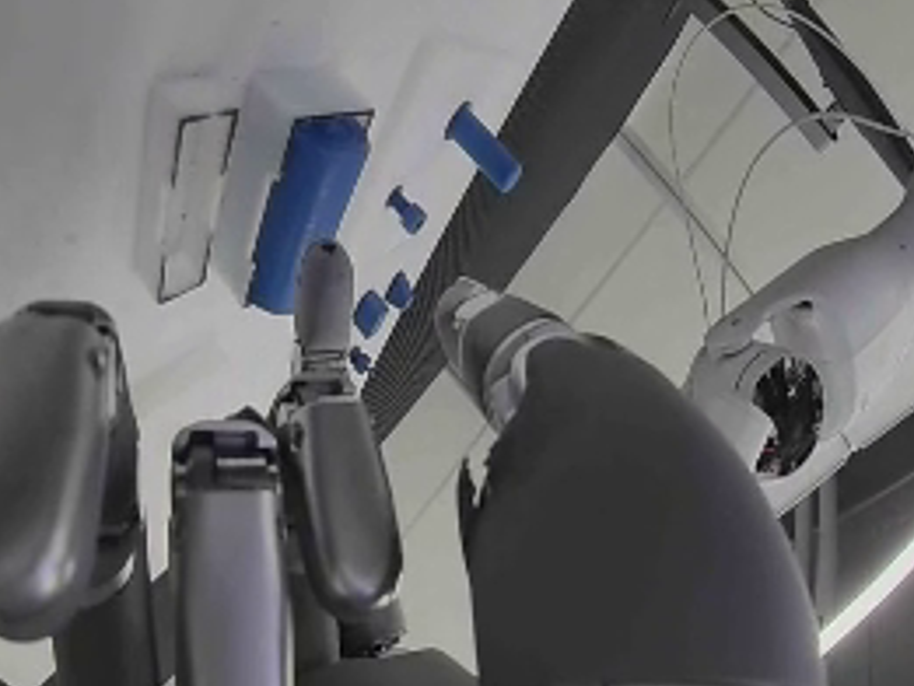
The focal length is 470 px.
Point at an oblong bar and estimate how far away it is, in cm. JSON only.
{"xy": [309, 204], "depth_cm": 14.6}
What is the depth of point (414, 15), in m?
0.163
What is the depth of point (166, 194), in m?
0.111
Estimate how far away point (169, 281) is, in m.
0.133
